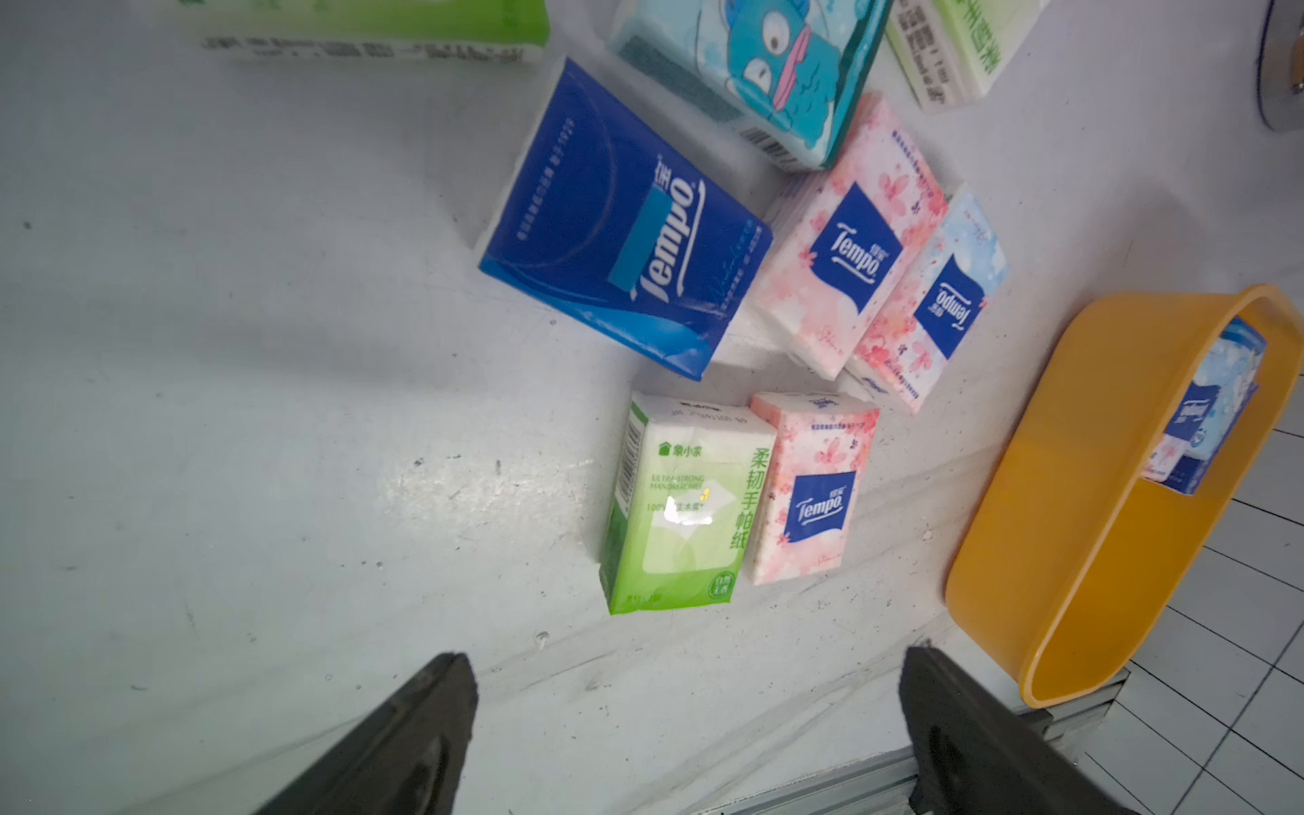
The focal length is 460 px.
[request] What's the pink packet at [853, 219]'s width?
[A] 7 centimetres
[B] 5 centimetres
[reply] B
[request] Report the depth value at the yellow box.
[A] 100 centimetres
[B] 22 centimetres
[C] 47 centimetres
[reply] B
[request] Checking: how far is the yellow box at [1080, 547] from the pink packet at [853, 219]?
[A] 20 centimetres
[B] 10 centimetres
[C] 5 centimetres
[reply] A
